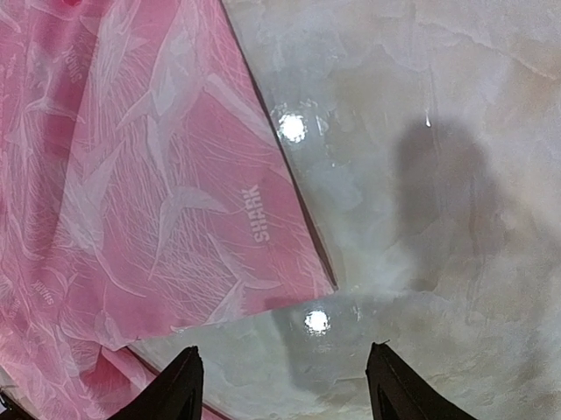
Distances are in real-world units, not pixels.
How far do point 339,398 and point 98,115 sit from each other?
22.3 cm

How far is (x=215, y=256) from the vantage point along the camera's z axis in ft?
0.491

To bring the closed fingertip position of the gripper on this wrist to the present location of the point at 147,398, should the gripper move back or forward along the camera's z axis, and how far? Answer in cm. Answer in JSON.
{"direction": "back", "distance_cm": 3.3}

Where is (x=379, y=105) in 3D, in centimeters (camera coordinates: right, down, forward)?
(4.1, -4.3, 11.6)

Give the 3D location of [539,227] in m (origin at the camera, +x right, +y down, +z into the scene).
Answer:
(0.121, 0.009, 0.104)

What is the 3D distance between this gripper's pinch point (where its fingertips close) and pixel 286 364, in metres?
0.068

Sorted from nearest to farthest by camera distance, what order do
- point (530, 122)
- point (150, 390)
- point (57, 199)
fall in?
point (150, 390), point (530, 122), point (57, 199)

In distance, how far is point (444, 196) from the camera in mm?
115

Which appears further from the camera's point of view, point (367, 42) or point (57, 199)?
point (57, 199)

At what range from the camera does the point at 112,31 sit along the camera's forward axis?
14.2 centimetres

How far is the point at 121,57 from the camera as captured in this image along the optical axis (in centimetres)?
14.3

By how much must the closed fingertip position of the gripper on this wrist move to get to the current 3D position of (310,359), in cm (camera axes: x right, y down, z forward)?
(1.4, 2.8, 5.4)

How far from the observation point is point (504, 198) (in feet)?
0.353

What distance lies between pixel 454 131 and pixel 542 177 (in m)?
0.050

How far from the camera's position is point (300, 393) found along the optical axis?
15.4cm

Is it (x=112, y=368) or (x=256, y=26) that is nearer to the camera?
(x=256, y=26)

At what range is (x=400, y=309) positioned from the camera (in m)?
0.129

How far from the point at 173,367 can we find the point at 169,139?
0.359 ft

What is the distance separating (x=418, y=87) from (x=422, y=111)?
0.40 inches

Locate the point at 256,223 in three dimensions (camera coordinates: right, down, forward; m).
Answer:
(-0.012, 0.007, 0.140)

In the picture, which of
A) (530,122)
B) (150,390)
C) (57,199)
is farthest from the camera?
(57,199)

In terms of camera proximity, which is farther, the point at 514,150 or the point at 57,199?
the point at 57,199

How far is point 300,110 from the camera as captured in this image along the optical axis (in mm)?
125

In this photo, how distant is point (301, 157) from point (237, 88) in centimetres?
4.4

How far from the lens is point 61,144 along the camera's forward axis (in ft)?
0.520

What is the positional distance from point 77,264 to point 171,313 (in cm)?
8.9

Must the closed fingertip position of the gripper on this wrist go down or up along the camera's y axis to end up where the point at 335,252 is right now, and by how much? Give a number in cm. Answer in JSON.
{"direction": "up", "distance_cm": 3.3}
